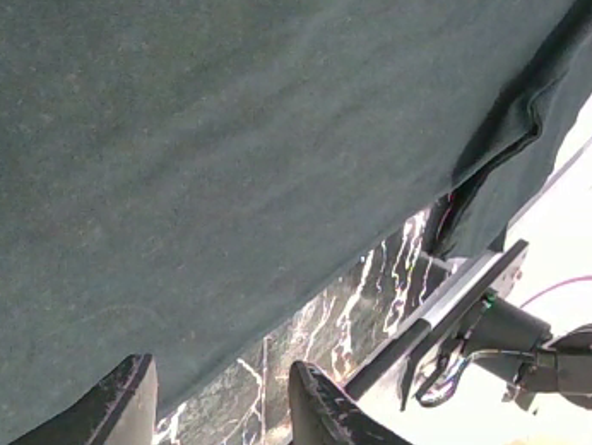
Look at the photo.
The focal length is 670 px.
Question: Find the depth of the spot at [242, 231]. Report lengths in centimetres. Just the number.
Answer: 26.6

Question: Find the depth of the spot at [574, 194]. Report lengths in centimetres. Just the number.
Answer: 76.2

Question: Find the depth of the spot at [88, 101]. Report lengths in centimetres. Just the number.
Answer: 17.8

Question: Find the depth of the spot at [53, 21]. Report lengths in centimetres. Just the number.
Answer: 15.9

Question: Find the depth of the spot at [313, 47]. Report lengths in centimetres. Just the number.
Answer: 25.1

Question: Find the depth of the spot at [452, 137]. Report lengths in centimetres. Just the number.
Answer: 39.7

